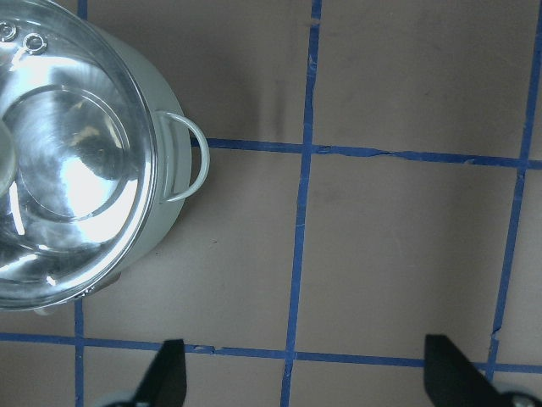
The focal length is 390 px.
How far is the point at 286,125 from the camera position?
422 mm

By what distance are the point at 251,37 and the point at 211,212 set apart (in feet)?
0.62

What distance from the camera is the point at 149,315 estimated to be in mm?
452

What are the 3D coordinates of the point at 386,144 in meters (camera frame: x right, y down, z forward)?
(0.123, -0.063, 0.424)

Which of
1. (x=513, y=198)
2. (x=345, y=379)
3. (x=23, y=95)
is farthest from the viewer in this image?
(x=345, y=379)

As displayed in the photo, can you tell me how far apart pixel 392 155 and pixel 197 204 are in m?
0.22

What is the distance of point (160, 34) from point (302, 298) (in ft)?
1.06

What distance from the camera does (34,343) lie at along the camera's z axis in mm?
457

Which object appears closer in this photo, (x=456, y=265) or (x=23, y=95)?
(x=23, y=95)

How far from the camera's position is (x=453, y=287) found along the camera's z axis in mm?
447

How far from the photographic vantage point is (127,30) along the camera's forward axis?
1.341 ft

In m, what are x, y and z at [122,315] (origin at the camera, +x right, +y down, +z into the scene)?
(-0.173, 0.128, 0.452)

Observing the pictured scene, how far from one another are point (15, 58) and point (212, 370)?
14.88 inches

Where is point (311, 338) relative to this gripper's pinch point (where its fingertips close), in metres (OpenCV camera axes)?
(0.033, 0.099, 0.296)

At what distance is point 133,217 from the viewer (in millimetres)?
312

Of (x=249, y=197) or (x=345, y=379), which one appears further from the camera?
(x=345, y=379)

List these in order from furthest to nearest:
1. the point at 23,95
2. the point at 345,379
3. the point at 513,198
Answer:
the point at 345,379 → the point at 513,198 → the point at 23,95

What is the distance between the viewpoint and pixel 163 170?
0.32m

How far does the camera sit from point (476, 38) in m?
0.41

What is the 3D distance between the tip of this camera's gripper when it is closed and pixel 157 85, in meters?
0.28

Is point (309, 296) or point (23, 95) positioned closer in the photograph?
point (23, 95)

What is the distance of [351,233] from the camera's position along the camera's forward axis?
0.44 metres

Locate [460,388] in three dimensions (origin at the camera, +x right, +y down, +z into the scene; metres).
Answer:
(0.056, 0.055, 0.117)

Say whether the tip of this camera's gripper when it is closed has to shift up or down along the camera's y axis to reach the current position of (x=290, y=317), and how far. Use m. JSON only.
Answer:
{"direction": "down", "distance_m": 0.073}

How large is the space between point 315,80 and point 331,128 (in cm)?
5.3

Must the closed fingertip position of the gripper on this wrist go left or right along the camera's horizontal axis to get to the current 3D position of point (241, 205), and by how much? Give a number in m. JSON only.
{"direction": "left", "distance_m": 0.046}

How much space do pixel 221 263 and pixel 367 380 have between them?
0.724ft
